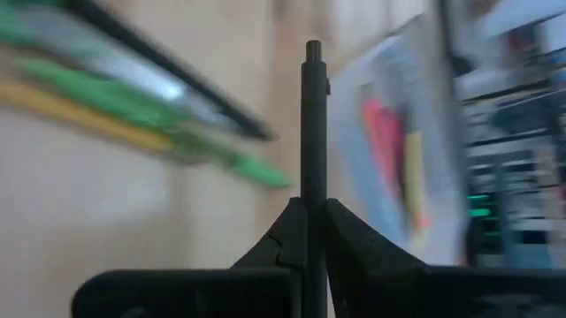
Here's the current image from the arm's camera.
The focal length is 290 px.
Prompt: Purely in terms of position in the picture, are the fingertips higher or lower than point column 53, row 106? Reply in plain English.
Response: In the picture, the fingertips appear lower than point column 53, row 106.

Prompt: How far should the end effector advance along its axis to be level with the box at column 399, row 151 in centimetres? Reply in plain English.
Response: The gripper's remaining advance to be level with the box at column 399, row 151 is 17.2 centimetres.

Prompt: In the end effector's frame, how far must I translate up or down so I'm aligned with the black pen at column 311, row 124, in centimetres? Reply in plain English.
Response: The up/down move of the end effector in its own frame that lines it up with the black pen at column 311, row 124 is 3.0 centimetres up.

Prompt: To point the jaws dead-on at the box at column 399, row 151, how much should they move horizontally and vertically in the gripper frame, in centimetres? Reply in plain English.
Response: In the gripper's frame, pointing the fingers straight at the box at column 399, row 151 calls for a shift of 10.2 centimetres right and 3.4 centimetres down.

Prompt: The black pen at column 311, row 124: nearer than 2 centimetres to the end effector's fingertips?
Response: No.

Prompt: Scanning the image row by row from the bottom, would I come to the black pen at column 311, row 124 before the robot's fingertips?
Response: No.

